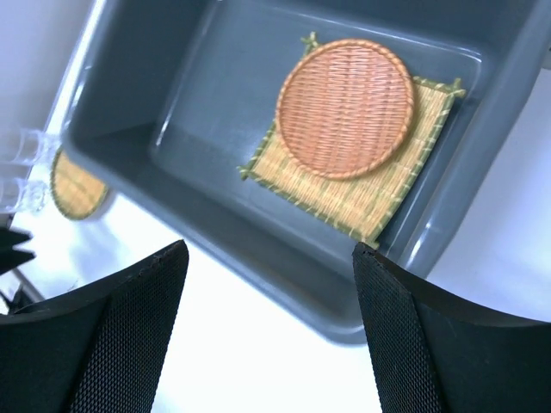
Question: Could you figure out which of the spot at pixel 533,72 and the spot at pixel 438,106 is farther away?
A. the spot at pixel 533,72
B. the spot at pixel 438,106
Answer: B

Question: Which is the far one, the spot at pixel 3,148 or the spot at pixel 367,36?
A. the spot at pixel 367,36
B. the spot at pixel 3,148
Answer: B

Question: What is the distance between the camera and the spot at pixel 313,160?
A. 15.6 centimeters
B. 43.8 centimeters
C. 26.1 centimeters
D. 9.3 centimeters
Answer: B

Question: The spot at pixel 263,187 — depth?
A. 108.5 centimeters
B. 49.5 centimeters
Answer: B

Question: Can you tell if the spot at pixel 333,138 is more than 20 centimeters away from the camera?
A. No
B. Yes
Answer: B

